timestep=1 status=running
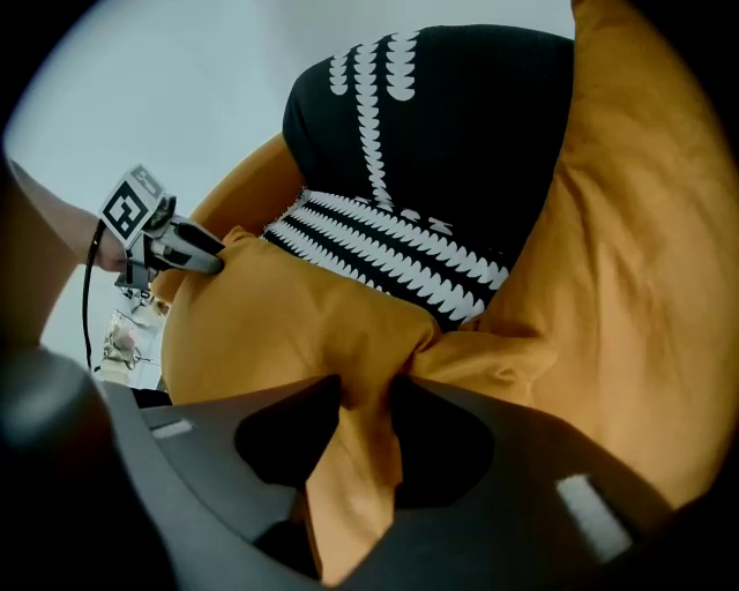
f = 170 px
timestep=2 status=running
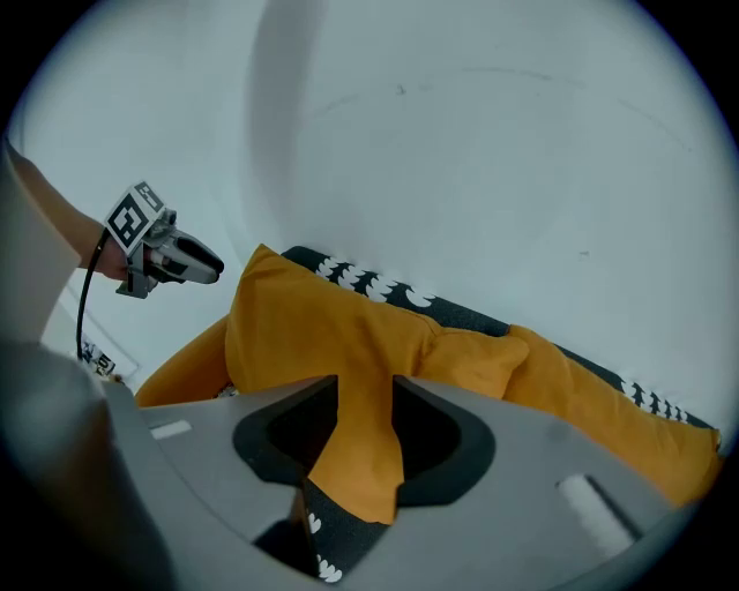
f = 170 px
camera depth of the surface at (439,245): 22.4 centimeters
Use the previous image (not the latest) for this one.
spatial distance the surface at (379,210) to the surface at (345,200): 10.5 centimeters
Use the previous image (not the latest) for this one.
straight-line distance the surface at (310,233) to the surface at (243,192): 22.2 centimeters
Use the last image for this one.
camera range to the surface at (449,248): 21.7 centimeters
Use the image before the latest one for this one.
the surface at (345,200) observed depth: 38.5 centimeters
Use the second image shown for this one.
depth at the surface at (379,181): 22.6 centimeters
